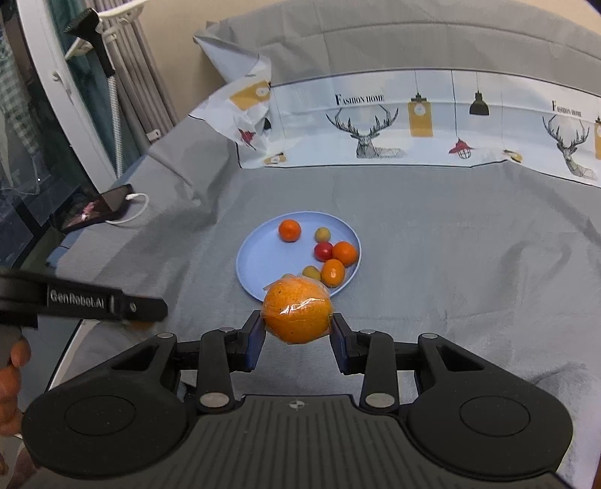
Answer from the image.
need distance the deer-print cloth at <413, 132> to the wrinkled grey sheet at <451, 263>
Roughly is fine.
42 cm
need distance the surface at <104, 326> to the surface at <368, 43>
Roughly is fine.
80 cm
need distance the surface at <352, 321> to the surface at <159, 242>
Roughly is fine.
32 cm
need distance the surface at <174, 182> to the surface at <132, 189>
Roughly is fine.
8 cm
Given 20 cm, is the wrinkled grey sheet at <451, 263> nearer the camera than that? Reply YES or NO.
NO
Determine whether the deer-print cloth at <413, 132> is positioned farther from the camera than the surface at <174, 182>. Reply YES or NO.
YES
